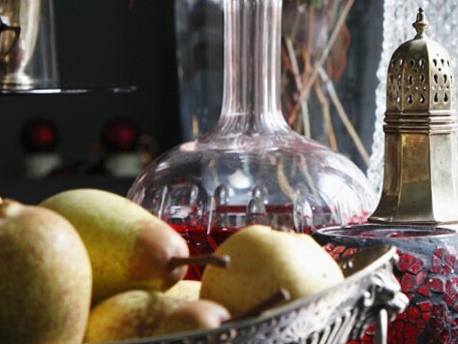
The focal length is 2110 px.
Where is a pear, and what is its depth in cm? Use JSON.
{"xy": [122, 242], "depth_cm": 89.0}
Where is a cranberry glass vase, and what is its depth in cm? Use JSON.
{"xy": [426, 310], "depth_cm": 95.1}
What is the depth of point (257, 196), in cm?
108.7
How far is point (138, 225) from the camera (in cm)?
89.3
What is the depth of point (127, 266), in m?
0.886
